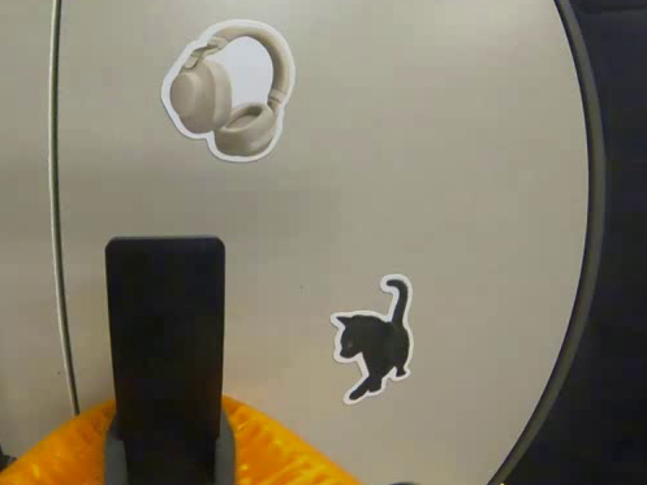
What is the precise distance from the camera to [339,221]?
0.499ft

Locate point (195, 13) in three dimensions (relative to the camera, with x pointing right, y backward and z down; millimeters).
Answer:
(-38, -122, -92)

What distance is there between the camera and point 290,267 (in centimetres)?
14.8

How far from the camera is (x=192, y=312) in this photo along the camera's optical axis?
9.7cm

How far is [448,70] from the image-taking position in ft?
0.534

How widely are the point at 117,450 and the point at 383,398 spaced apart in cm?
11.7

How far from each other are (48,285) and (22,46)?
0.330 ft

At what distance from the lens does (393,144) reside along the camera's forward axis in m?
0.156

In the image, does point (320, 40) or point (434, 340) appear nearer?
point (320, 40)

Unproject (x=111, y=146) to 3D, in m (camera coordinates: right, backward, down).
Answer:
(-0.068, -0.119, -0.036)

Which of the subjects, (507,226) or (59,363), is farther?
(507,226)

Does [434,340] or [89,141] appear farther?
[434,340]

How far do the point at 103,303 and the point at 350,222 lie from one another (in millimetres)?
94

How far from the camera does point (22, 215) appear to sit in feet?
0.372

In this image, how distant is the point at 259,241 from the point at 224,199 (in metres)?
0.020

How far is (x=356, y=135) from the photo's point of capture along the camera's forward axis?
0.150 m

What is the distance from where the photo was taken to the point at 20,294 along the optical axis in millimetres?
117

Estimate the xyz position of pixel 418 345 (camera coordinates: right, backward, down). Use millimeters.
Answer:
(44, -175, 49)

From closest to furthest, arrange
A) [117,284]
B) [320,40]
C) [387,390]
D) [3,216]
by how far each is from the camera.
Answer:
[117,284]
[3,216]
[320,40]
[387,390]

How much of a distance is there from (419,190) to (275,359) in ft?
0.299

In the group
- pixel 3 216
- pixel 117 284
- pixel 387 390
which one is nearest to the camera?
pixel 117 284

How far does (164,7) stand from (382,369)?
18.0 centimetres

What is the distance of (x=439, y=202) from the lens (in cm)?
16.8
